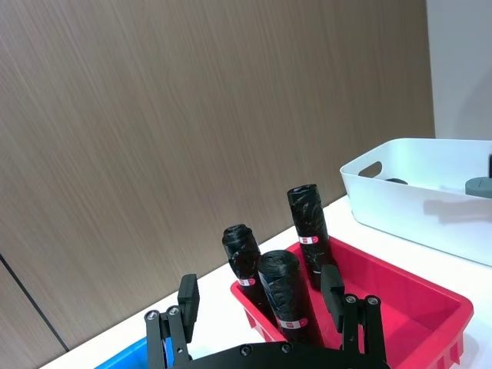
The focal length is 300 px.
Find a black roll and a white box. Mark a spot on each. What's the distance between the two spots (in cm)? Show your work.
Black roll: pixel (279, 267), depth ≈ 29.2 cm
White box: pixel (429, 211), depth ≈ 44.0 cm
Difference in the image plane ≈ 23.9 cm
Depth difference = 44.0 − 29.2 = 14.8 cm
Straight-line distance = √(difference in the image plane² + depth difference²) = √(23.9² + 14.8²) = 28.1 cm
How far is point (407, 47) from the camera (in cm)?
73.6
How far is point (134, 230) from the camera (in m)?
0.522
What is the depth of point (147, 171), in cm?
51.8
